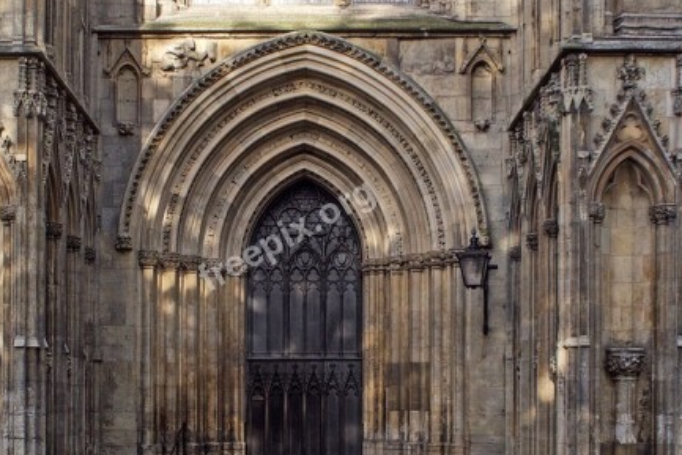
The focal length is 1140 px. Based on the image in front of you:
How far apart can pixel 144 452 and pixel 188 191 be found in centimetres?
344

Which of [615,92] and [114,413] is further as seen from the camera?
[114,413]

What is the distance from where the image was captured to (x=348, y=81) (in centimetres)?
1483

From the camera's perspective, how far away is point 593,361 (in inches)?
466

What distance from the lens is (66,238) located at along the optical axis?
13146 mm

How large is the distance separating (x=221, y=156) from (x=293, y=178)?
1.07 meters

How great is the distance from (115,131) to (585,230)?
6.29m

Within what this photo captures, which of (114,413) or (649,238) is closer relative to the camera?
(649,238)

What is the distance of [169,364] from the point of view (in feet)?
48.1

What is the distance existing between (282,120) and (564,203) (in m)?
4.59

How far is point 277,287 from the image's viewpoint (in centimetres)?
1580

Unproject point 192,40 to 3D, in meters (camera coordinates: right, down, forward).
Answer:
(-1.92, -2.43, 14.85)

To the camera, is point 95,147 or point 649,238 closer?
point 649,238

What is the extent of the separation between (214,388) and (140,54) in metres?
4.49

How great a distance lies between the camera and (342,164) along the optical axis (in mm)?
15413

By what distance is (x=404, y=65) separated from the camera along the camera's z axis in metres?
14.9

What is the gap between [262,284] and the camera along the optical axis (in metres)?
15.8

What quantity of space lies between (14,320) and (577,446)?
5973 millimetres

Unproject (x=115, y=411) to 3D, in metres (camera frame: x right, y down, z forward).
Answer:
(-2.89, 2.36, 14.41)

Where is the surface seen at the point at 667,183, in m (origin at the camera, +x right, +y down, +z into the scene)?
(3.43, -0.46, 12.06)

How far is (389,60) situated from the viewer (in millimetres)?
14867
